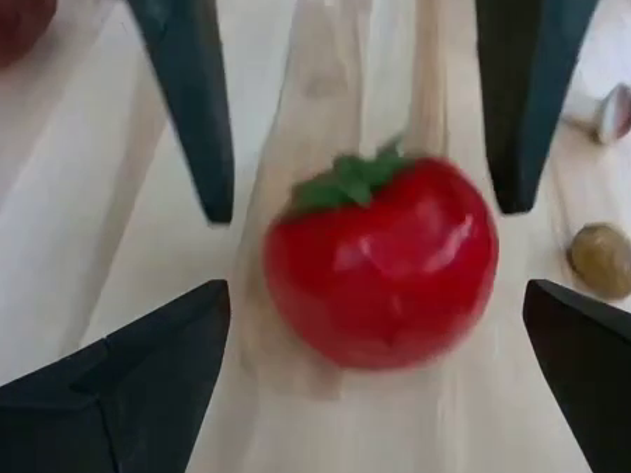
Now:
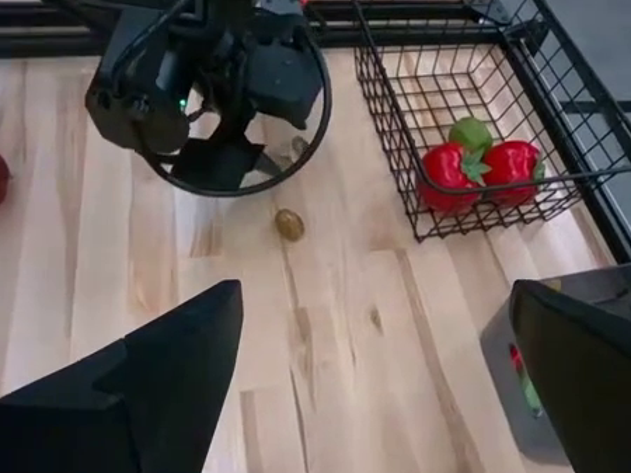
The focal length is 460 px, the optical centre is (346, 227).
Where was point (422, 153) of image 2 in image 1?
out of view
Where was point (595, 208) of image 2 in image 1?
out of view
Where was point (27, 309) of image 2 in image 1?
out of view
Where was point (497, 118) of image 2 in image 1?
out of view
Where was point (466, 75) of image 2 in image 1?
out of view
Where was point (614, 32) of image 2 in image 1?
out of view
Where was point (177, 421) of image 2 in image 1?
on the gripper
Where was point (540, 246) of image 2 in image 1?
out of view
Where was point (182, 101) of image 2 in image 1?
out of view
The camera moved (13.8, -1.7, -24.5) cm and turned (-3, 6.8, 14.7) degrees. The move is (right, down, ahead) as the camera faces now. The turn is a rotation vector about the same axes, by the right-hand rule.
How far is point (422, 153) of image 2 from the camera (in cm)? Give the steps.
Match in image 1: out of view, so can't triangulate
Depth ≈ 52.8 cm
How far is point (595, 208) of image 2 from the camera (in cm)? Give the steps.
Match in image 1: out of view, so can't triangulate
Depth ≈ 51.3 cm
